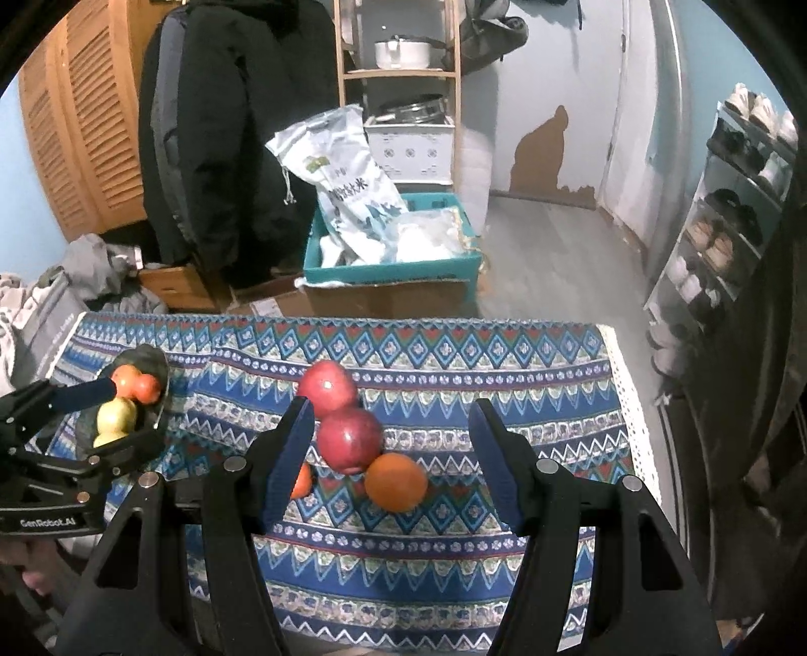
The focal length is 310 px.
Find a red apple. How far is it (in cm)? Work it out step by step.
Pixel: (351, 436)
Opposite edges: (326, 416), (372, 462)
Span in the image = sqrt((372 - 326)^2 + (462 - 416)^2) = 65 px
Physical span: about 6.4 cm
Depth = focal length * physical span / span in the image = 310 * 6.4 / 65 = 30.5 cm
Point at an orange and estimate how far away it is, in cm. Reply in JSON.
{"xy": [396, 484], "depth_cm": 26.2}
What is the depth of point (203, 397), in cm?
35.3
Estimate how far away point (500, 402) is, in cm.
36.7
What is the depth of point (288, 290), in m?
0.855
